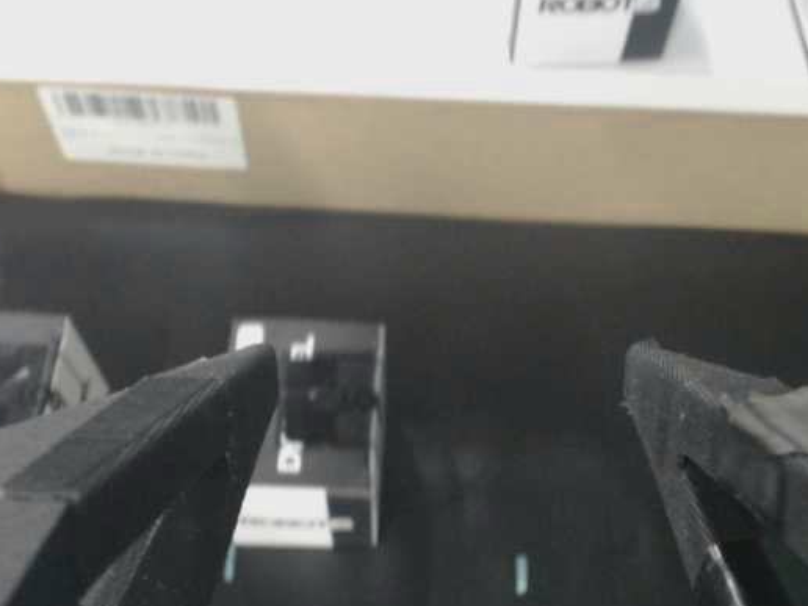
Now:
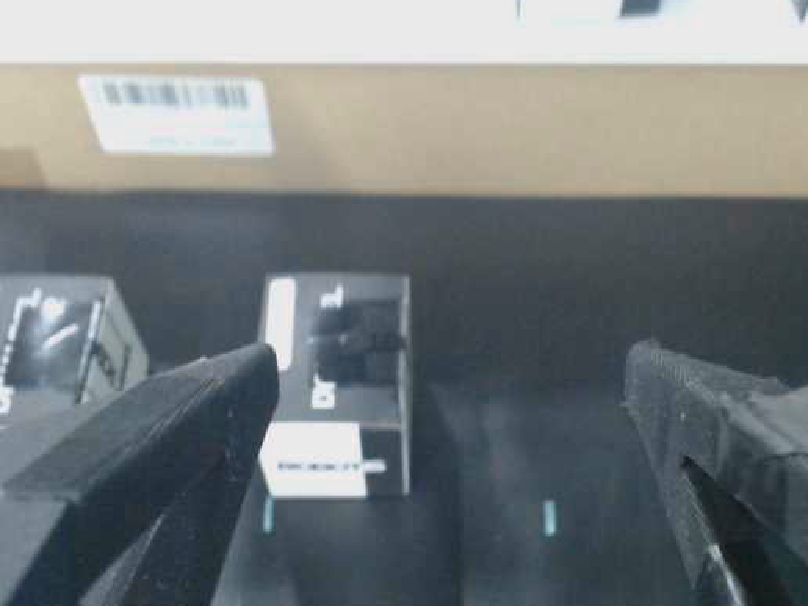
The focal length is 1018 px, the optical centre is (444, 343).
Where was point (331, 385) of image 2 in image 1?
[298, 446]
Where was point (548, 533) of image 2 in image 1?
[520, 591]
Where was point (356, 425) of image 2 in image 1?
[323, 489]
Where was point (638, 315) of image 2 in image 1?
[621, 356]
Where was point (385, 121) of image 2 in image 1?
[367, 143]
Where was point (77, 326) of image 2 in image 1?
[29, 370]
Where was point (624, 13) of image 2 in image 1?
[625, 59]
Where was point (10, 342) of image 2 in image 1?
out of view
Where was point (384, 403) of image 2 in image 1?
[353, 466]
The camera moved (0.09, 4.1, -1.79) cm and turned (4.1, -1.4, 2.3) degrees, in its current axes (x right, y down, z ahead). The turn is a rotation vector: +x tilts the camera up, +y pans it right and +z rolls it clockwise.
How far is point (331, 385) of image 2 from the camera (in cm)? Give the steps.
In image 1: (298, 446)
Lens distortion: small
Corrected for the turn = (298, 446) rotated by (-4.1, 1.4, -2.3) degrees = (328, 525)
Disparity in y = 525 - 385 = 140 px
Pixels from centre = 525 - 343 = 182 px
Depth = (focal length · move down - pixels from centre · move ahead) / disparity = (1018 · 4.1 - 182 · (-1.79)) / 140 = (4173.8 - (-325.78)) / 140 = 4499.58 / 140 = 32.1 cm
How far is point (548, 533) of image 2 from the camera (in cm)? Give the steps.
In image 1: (520, 591)
Lens distortion: small
Corrected for the turn = (520, 591) rotated by (-4.1, 1.4, -2.3) degrees = (558, 666)
Disparity in y = 666 - 533 = 133 px
Pixels from centre = 666 - 343 = 323 px
Depth = (focal length · move down - pixels from centre · move ahead) / disparity = (1018 · 4.1 - 323 · (-1.79)) / 133 = (4173.8 - (-578.17)) / 133 = 4751.97 / 133 = 35.7 cm
